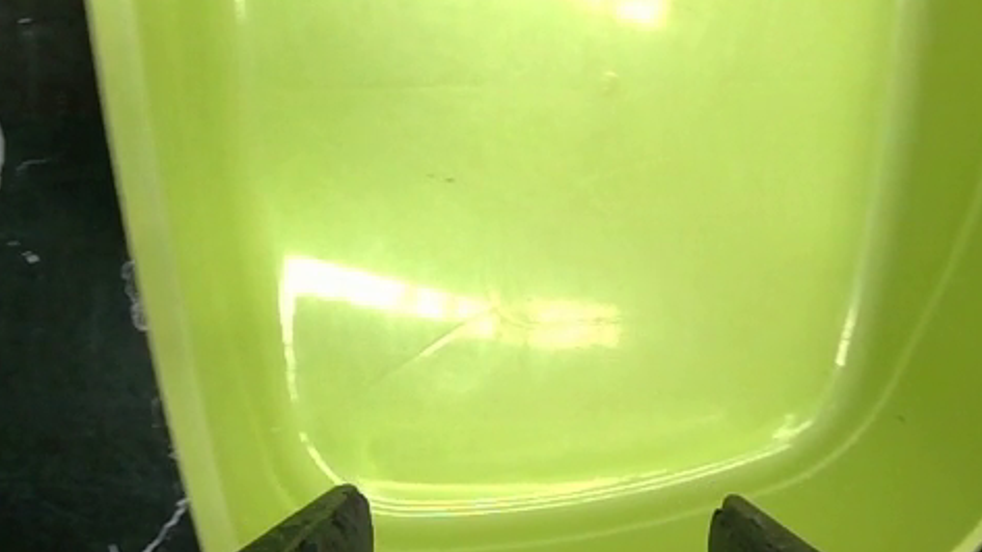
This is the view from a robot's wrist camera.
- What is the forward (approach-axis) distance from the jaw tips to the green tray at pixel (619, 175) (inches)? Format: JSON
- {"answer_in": 6.9}
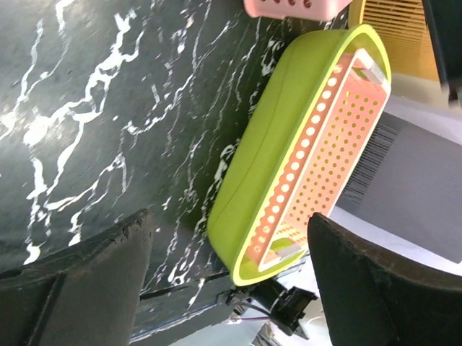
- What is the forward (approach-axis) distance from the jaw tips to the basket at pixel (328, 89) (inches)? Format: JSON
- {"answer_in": 8.5}
